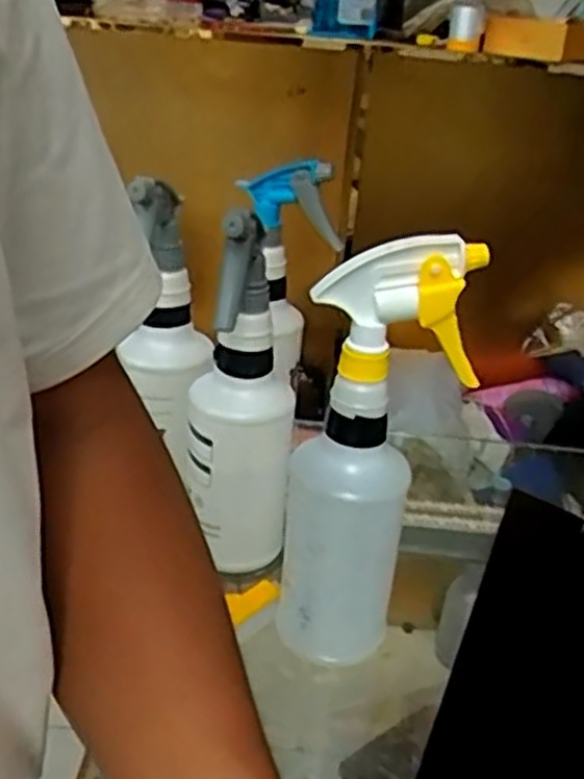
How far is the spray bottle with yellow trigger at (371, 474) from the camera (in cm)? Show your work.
Opposite edges: (404, 237), (352, 665)
Physical size ≈ 29.6 cm
Apparent size = √((404 - 352)² + (665 - 237)²) = 431 px
Focal length ≈ 800 px
Distance = focal length · physical size / apparent size = 800 · 29.6 / 431 = 54.9 cm
